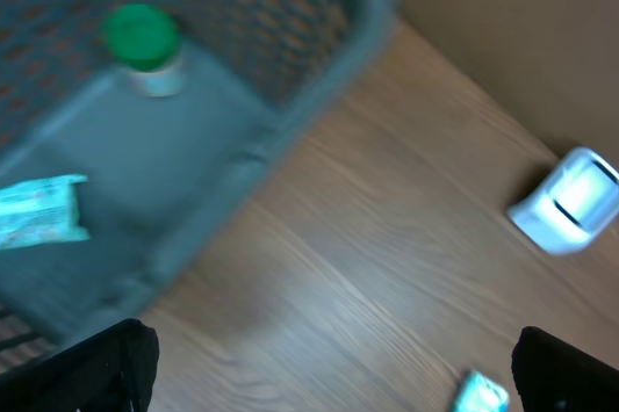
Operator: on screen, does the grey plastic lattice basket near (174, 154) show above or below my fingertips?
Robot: In the image, the grey plastic lattice basket near (174, 154) is above the fingertips.
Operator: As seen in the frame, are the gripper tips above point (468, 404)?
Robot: Yes.
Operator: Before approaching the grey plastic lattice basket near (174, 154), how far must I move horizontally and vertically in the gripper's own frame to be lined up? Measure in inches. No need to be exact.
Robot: Move 7 in to the left and 3 in down.
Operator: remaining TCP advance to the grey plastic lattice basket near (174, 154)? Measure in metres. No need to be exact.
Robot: 0.36 m along the approach axis.
